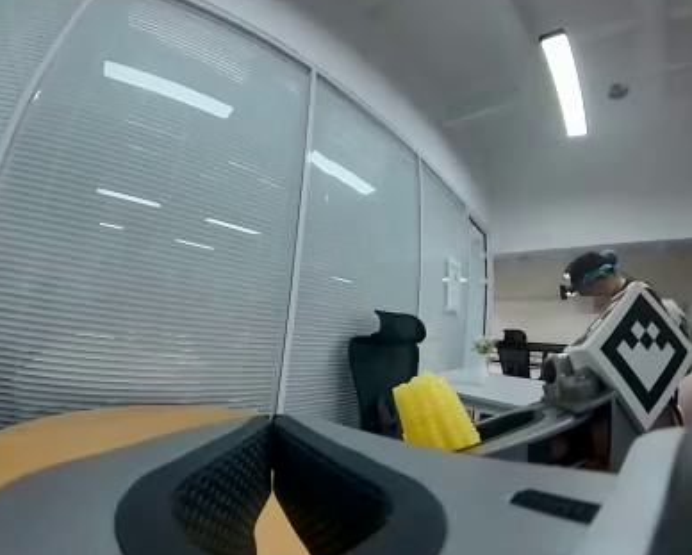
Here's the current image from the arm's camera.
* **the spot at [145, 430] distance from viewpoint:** 47 cm
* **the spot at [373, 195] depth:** 151 cm
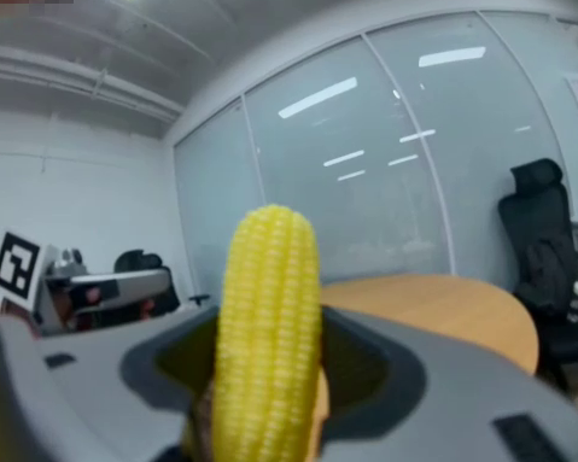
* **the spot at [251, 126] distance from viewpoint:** 132 cm
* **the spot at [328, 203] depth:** 114 cm
